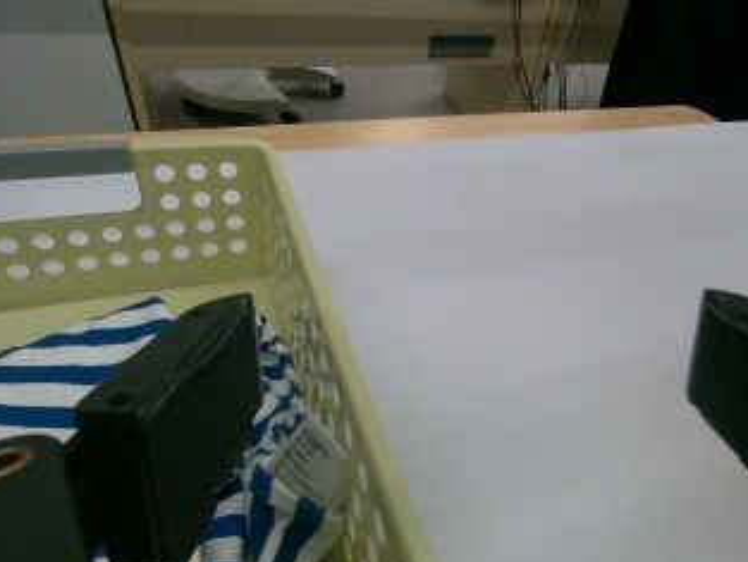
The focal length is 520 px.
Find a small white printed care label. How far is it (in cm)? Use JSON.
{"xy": [307, 465], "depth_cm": 16.8}
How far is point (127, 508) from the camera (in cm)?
6.2
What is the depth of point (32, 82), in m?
1.154
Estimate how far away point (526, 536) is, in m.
0.210
